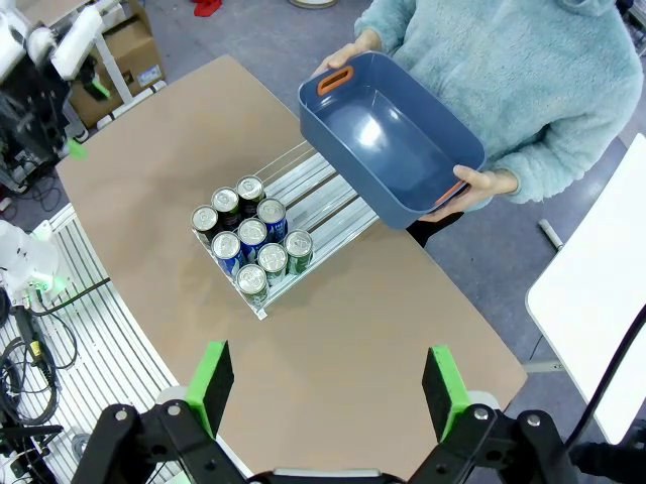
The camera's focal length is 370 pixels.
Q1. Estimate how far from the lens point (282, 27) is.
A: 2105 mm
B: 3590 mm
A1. A

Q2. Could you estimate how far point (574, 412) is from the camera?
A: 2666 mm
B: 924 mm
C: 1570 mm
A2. C

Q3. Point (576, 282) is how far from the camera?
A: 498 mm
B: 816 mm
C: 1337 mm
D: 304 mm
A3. B

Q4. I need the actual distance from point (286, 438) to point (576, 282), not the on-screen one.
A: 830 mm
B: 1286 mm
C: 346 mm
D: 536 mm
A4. A

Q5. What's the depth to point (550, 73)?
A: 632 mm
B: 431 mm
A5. B

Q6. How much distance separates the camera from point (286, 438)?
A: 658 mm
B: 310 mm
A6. A

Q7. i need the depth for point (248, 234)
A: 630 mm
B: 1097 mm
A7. A

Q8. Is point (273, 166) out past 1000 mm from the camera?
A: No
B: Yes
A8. A

